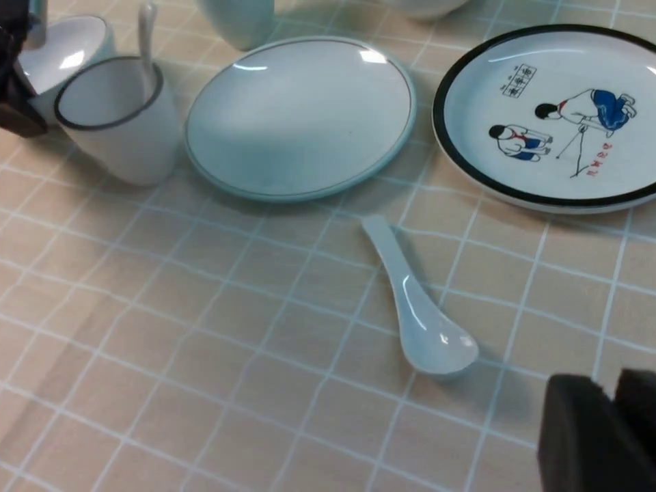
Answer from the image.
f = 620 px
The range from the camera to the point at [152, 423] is 377 millimeters.
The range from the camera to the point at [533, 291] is 384 millimeters.
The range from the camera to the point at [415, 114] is 474 millimeters.
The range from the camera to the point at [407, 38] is 557 millimeters.
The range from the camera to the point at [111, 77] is 473 millimeters.
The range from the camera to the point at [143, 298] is 433 millimeters.
